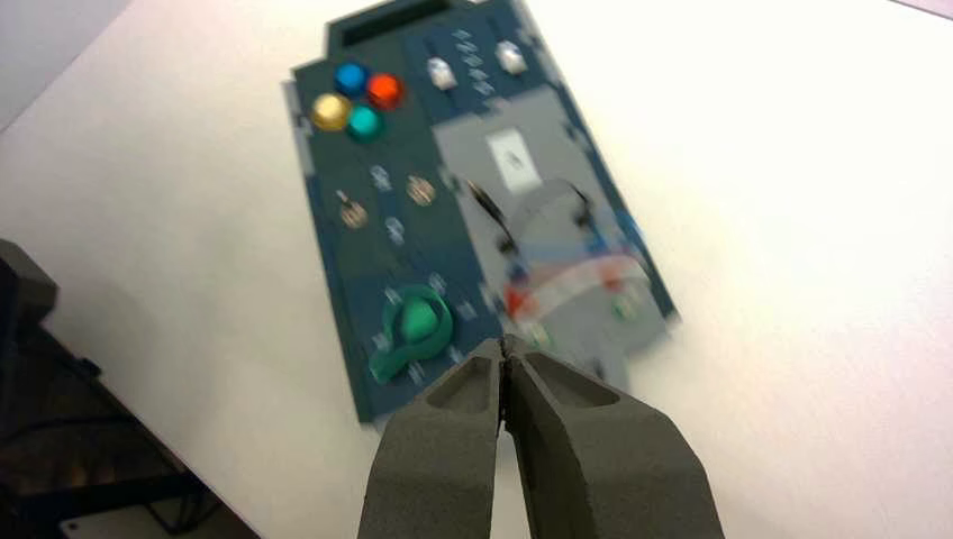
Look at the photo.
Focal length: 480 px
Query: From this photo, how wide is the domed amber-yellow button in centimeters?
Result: 3.1 cm.
